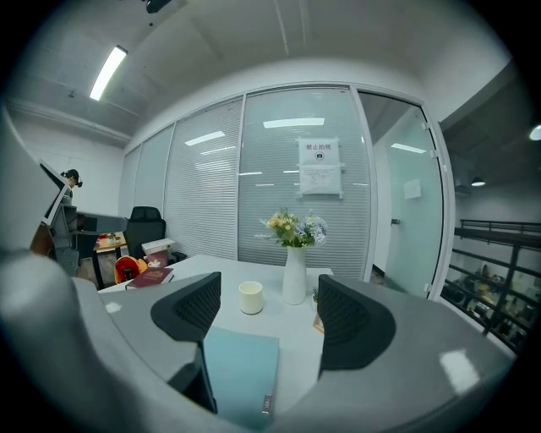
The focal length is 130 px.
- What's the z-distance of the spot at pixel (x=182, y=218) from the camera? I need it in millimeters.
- About 1244 millimeters.
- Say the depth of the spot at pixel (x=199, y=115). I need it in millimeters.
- It's about 1211 millimeters away.
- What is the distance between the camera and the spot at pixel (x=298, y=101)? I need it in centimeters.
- That's 92.9 centimeters.
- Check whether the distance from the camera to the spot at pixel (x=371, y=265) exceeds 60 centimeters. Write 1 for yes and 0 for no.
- 1
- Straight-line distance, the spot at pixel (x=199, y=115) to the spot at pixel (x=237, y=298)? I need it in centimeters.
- roughly 184.6 centimeters
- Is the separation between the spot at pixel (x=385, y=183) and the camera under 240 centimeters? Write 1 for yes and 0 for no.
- 1
